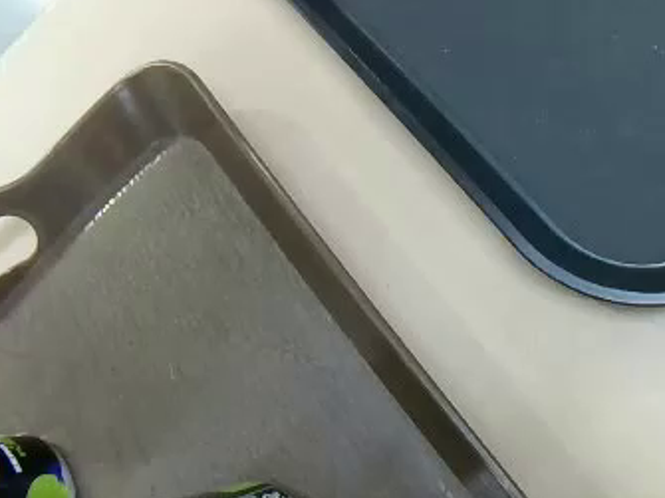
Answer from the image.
**Question:** Is the surface at column 656, row 429 nearer to the point the photo was taken from than the surface at column 334, row 58?
**Answer:** yes

**Question:** Is the surface at column 245, row 141 nearer to the point the photo was taken from than the surface at column 102, row 34?
**Answer:** yes

**Question:** Give the depth of the surface at column 120, row 62 relative to the camera. Tell me briefly.
**Answer:** I'd estimate 12.3 in.

**Question:** What's the depth of the surface at column 209, row 36 in this frame? Tell me briefly.
**Answer:** Roughly 11.7 in.

**Question:** How far is the surface at column 149, row 336 from me, looking through this camera? Tell me briefly.
**Answer:** Estimated at 11.0 in.

**Question:** Give the 3D distance separating the surface at column 245, row 141 and the surface at column 656, row 429. Tell me briefly.
**Answer:** They're about 7.0 in apart.

